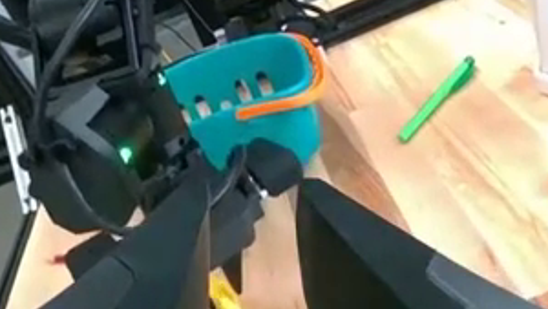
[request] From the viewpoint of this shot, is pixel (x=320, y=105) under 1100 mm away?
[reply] Yes
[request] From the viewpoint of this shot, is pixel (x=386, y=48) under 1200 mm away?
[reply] Yes
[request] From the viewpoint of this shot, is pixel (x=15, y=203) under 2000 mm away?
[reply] Yes
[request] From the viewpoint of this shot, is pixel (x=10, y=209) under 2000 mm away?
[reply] Yes
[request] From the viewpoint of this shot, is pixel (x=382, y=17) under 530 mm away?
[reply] No
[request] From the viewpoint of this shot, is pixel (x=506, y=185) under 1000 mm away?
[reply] Yes
